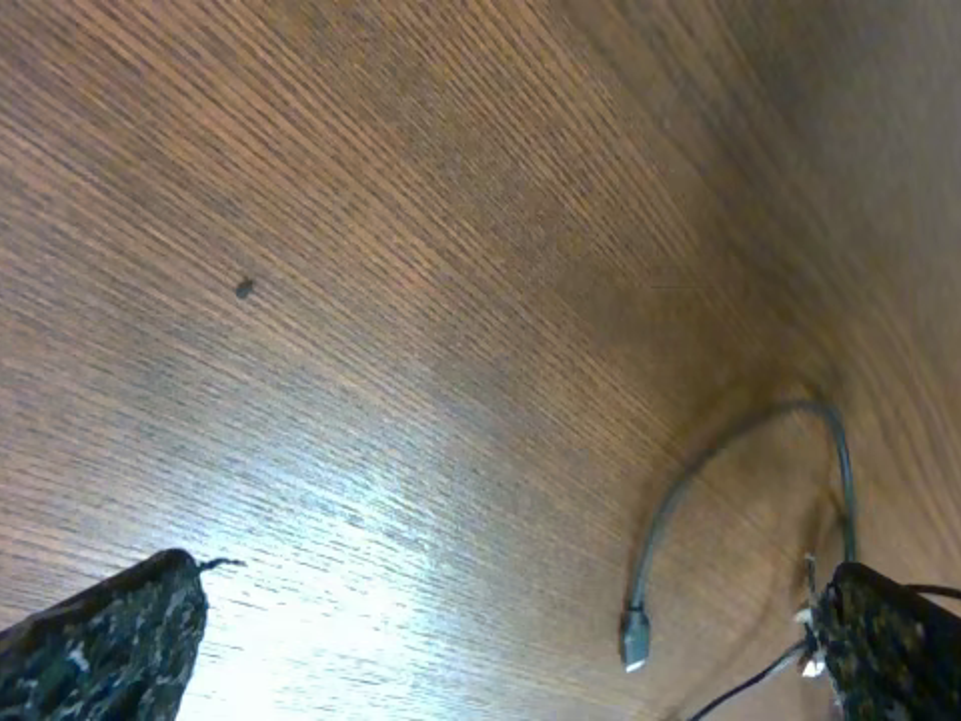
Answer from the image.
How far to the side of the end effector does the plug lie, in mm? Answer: 45 millimeters to the right
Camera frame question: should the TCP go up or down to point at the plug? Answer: down
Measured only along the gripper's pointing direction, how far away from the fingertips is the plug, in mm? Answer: 123 millimeters
